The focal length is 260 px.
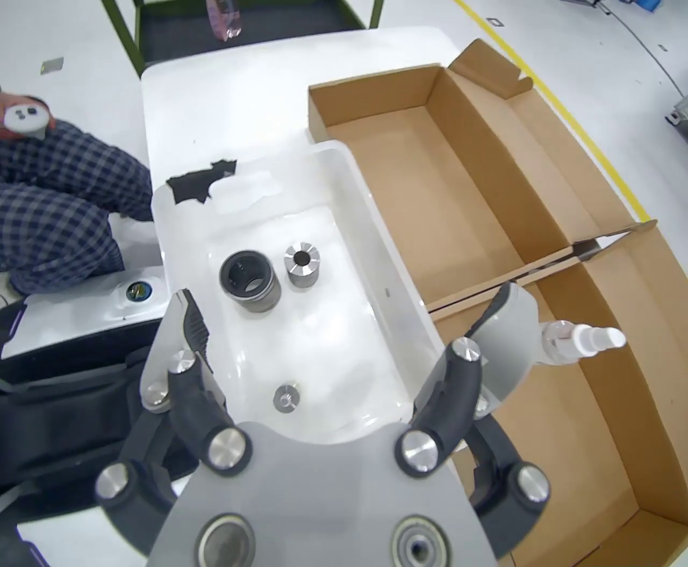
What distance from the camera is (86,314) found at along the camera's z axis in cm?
49.5

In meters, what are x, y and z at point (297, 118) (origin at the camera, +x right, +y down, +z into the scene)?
(-0.056, -0.243, 0.397)

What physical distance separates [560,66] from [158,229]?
2631mm

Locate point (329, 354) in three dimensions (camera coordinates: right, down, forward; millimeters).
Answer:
(-5, 92, 291)

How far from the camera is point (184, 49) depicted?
699 millimetres

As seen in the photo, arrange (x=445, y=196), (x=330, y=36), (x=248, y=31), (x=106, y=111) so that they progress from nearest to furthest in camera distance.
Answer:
(x=445, y=196), (x=330, y=36), (x=248, y=31), (x=106, y=111)

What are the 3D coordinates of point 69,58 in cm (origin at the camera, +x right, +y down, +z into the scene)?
(-141.0, -115.6, 120.9)

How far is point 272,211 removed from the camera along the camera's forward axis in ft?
1.063

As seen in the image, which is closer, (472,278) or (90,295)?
(472,278)

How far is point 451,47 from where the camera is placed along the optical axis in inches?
19.06

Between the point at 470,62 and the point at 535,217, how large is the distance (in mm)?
261

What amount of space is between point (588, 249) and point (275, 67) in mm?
535

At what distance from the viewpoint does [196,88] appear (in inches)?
16.00

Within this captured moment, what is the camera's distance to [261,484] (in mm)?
52

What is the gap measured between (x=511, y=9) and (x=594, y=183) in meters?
2.609

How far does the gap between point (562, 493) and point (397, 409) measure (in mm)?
212

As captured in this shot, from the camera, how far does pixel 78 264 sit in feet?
1.385

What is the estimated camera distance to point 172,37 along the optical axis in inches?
28.05

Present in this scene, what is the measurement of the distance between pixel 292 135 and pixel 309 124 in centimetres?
3.0

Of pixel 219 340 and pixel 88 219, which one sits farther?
pixel 88 219

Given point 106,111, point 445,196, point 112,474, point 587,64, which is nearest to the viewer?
point 112,474

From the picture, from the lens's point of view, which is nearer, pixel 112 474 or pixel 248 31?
pixel 112 474

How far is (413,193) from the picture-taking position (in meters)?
0.361
